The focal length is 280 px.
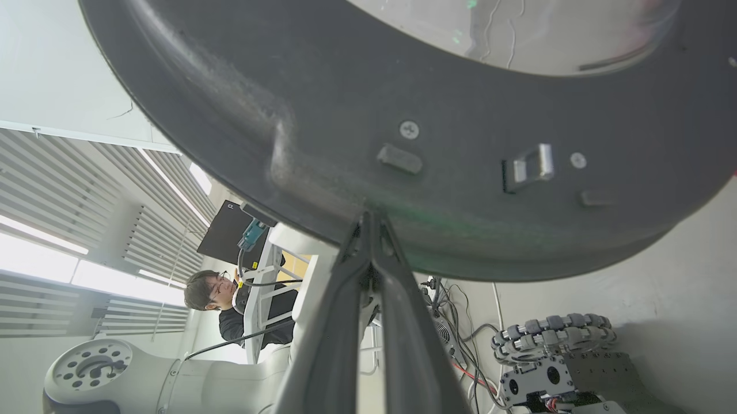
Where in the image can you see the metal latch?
(530, 167)

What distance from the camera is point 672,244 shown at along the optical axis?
398 millimetres

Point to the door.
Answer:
[287, 115]

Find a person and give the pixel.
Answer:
[213,293]
